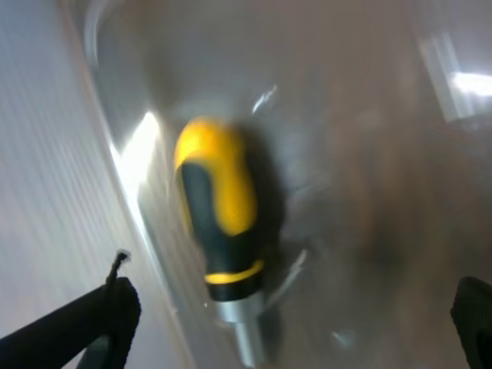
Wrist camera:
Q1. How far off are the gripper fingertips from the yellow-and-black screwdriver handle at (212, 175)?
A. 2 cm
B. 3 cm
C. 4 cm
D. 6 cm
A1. D. 6 cm

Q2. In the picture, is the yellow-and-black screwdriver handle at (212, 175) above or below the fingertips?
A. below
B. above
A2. B. above

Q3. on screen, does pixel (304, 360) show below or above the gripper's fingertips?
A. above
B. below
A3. B. below

